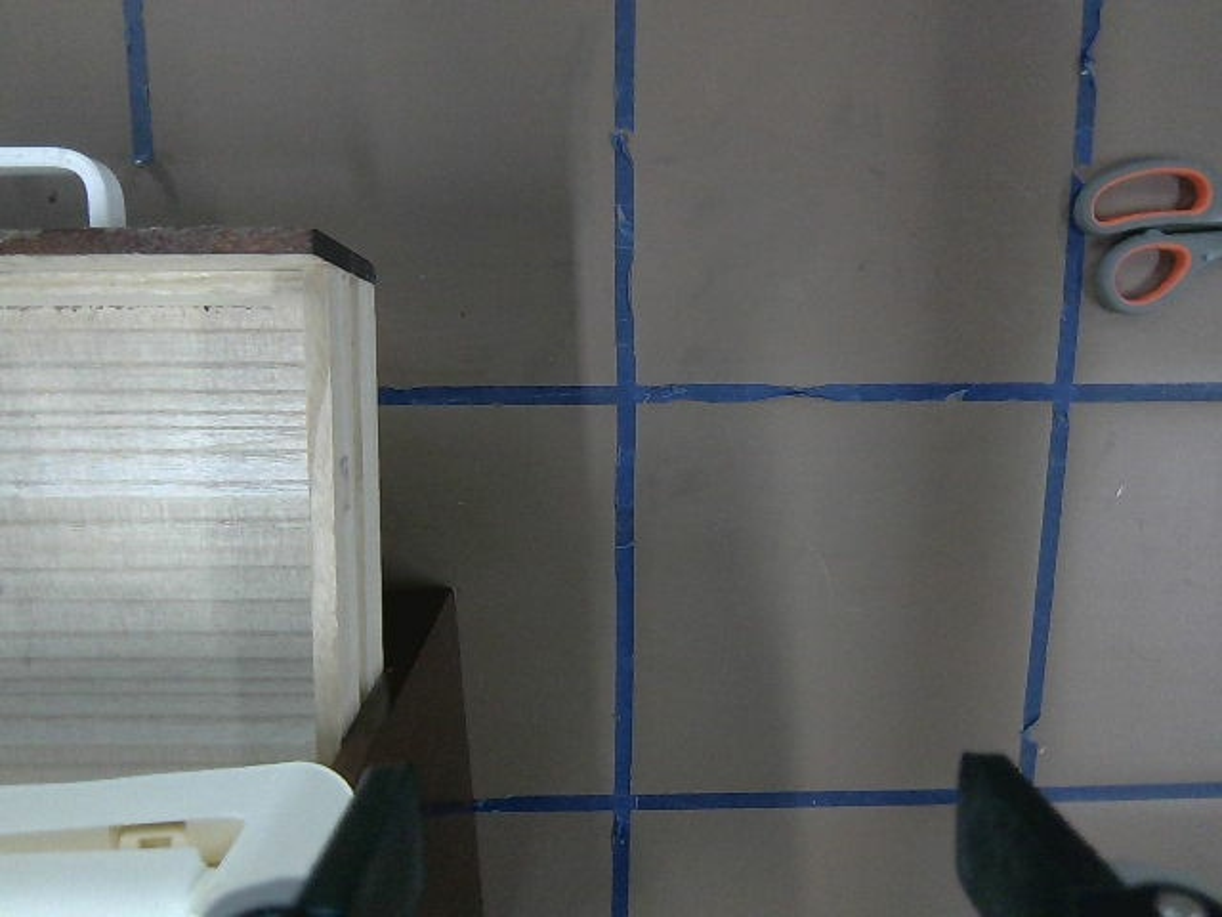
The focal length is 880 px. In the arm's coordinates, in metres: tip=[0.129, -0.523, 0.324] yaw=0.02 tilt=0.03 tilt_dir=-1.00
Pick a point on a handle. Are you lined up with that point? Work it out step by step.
Handle: pixel (1104, 186)
Spot straight below the gripper: (629, 493)
Offset right in the picture ≈ 0.247 m
Offset up in the picture ≈ 0.160 m
Picture right, in the arm's axes = (cos(yaw), sin(yaw)) = (cos(0.02), sin(0.02)) = (1.000, 0.020)
Picture up, in the arm's axes = (-sin(yaw), cos(yaw)) = (-0.020, 1.000)
Move = offset right · picture right + offset up · picture up = 0.247 · (1.000, 0.020) + 0.160 · (-0.020, 1.000) = (0.244, 0.165) m
Target = tip + move = (0.129, -0.523) + (0.244, 0.165) = (0.373, -0.358) m
Distance to move = √(0.244² + 0.165²) = 0.295 m
Lined up (within 0.02 m)? 0.295 ≥ 0.02, so no
